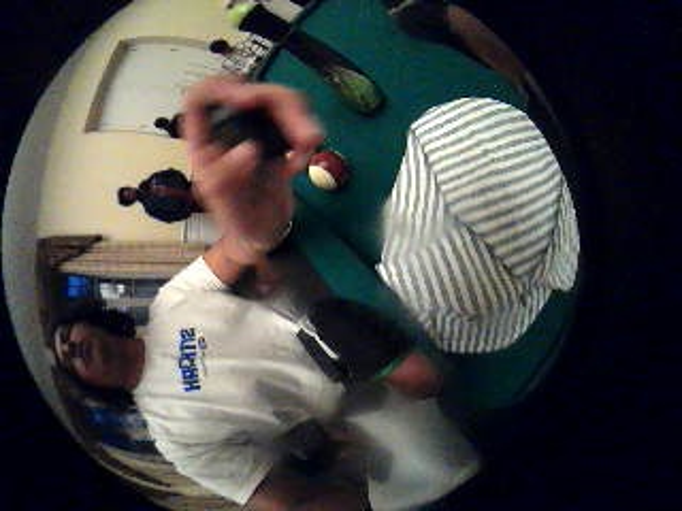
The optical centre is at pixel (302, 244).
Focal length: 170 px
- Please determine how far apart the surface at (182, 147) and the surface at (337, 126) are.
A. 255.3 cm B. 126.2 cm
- A.
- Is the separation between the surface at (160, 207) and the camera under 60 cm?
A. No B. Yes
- A.
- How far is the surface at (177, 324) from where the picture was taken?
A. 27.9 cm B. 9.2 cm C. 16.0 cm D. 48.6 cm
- A.
